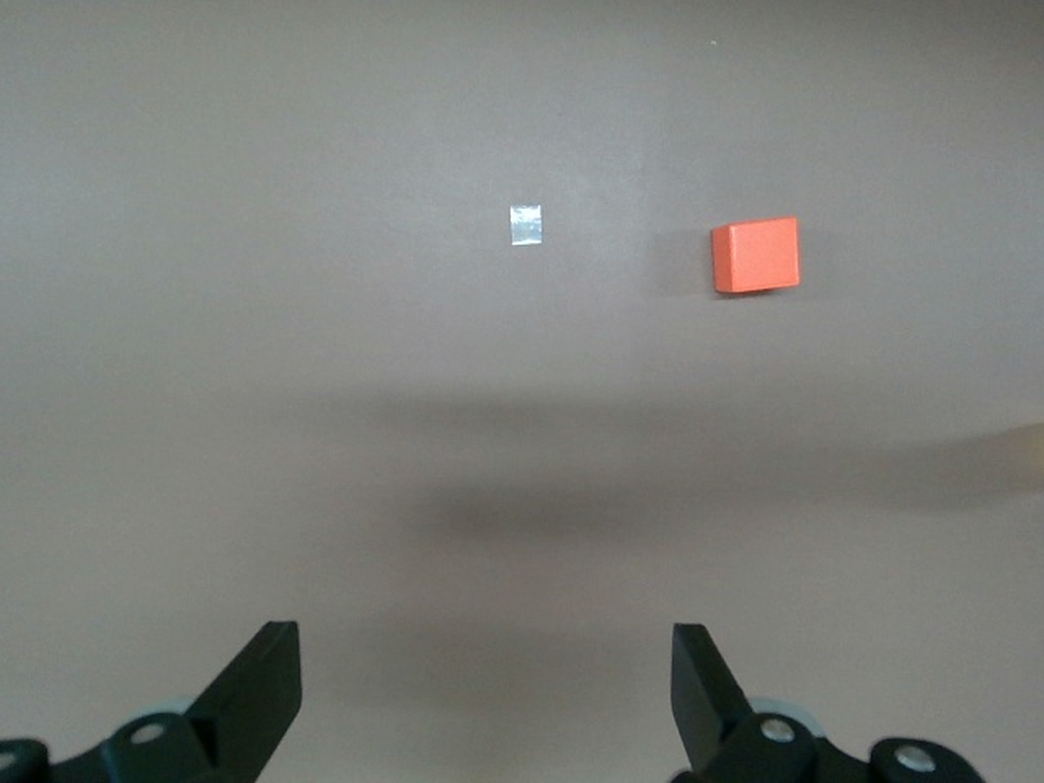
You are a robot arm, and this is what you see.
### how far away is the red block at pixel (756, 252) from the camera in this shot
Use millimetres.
454 mm

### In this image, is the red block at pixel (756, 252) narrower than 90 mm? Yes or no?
yes

